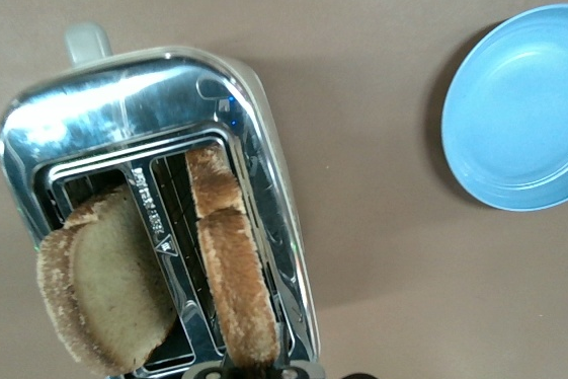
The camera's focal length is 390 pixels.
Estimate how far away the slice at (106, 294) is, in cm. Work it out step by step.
Real size ≈ 9.6 cm
Edge pixels: (73, 213), (136, 367)
Size in the image = √((136 - 73)² + (367 - 213)²) = 166 px
Distance = focal length · real size / size in the image = 390 · 9.6 / 166 = 22.6 cm
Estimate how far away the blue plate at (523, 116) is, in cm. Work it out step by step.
Real size ≈ 19.6 cm
Edge pixels: (523, 13), (523, 210)
Size in the image = 210 - 13 = 197 px
Distance = focal length · real size / size in the image = 390 · 19.6 / 197 = 38.8 cm
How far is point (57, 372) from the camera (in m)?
0.479
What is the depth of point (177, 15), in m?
0.362
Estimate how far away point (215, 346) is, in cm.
26.1
